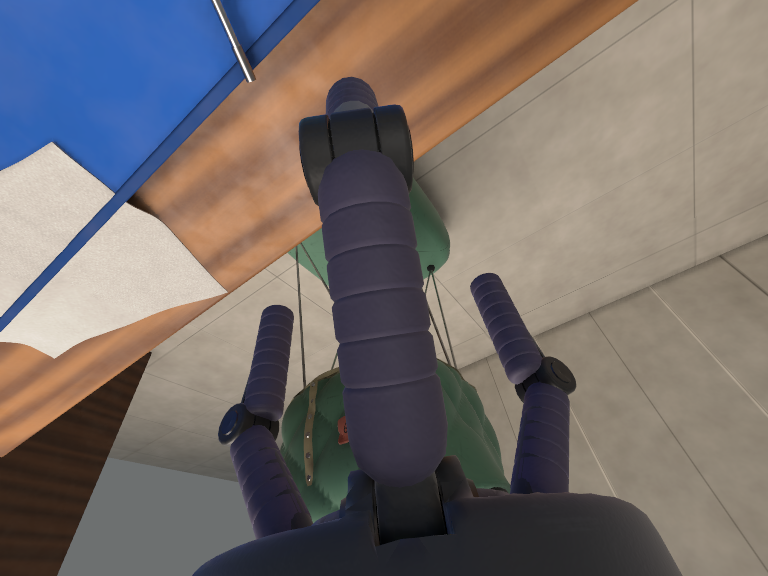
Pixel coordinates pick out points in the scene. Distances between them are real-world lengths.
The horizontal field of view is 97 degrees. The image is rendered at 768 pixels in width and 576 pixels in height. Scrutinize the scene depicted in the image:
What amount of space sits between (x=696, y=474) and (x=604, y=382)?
17.12 inches

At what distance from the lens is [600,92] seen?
1.012 m

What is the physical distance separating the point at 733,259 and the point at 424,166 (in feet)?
5.102

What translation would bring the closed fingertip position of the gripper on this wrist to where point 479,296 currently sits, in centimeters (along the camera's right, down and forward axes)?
(4.4, 1.6, 1.1)

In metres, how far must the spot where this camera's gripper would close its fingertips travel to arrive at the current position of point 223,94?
0.207

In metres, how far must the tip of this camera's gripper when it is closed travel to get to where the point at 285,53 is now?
0.209

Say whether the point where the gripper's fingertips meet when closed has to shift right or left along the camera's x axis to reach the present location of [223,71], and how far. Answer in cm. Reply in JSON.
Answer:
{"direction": "left", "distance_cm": 11.0}

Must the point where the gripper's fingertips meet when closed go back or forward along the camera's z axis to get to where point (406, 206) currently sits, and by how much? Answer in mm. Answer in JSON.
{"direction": "back", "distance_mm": 82}

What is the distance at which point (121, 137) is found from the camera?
0.264m

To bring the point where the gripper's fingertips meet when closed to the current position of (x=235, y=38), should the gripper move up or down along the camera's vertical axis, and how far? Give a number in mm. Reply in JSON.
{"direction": "up", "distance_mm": 145}

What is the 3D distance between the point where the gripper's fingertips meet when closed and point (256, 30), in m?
0.202

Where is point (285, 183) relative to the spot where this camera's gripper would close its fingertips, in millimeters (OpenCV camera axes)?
(-89, -86, 189)

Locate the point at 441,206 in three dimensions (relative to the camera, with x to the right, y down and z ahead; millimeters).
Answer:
(208, -295, 1235)

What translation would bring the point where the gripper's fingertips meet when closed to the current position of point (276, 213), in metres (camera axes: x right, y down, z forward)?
(-0.104, -0.062, 0.210)

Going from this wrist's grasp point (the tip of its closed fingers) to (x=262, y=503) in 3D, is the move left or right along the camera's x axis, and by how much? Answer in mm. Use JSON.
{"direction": "left", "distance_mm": 29}

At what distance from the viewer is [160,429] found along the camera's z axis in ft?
7.284

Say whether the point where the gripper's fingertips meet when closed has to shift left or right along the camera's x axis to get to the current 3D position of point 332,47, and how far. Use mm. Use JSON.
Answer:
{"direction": "left", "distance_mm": 34}

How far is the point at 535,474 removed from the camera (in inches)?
3.43

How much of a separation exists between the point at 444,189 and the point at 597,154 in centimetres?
52.6

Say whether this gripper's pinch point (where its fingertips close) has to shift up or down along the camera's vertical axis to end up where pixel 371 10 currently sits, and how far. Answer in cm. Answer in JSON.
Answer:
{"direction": "up", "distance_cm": 18.0}
